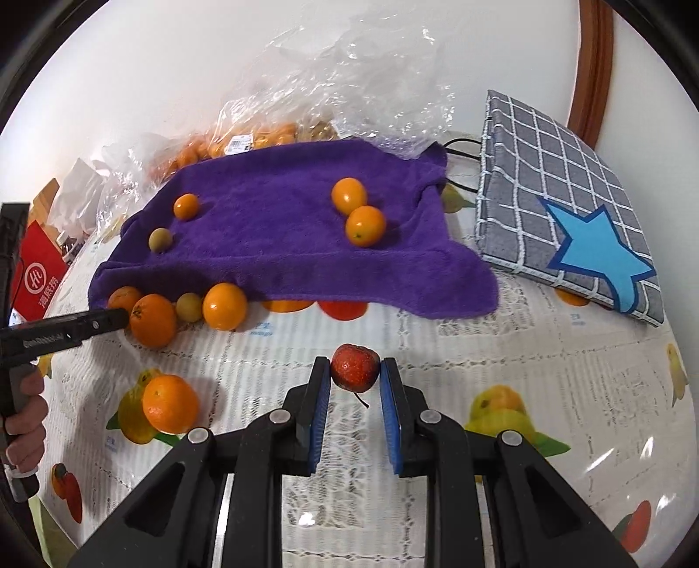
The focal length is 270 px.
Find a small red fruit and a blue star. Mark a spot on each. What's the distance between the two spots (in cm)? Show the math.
Small red fruit: pixel (354, 364), depth ≈ 10.7 cm
Blue star: pixel (568, 227), depth ≈ 20.0 cm
Difference in the image plane ≈ 23.4 cm
Depth difference = 20.0 - 10.7 = 9.3 cm
Total distance = sqrt(difference in the image plane^2 + depth difference^2) = sqrt(23.4^2 + 9.3^2) = 25.2 cm
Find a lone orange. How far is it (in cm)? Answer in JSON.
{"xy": [170, 404], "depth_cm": 12.3}
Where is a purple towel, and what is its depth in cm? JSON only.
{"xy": [284, 236], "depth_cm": 23.2}
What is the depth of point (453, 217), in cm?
24.4
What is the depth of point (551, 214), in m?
0.212
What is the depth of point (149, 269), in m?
0.179
